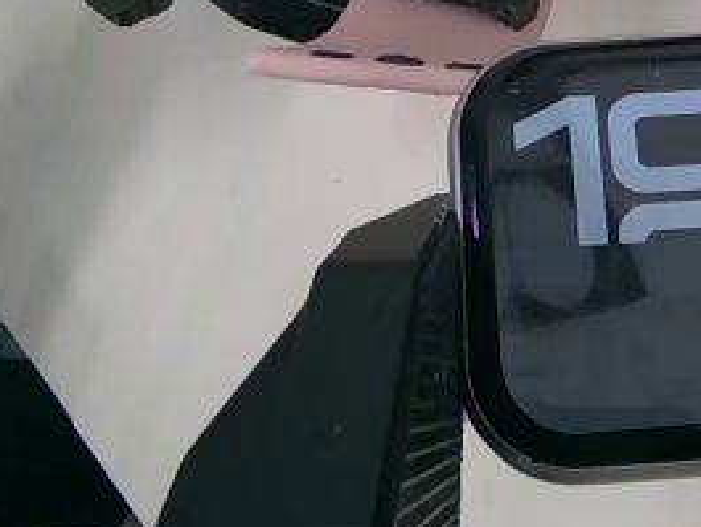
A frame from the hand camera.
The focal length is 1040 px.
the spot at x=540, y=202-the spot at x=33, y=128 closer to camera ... the spot at x=540, y=202
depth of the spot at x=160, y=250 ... 11.4 inches
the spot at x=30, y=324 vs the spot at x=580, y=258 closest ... the spot at x=580, y=258
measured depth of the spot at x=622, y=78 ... 3.8 inches
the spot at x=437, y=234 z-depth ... 3.5 inches
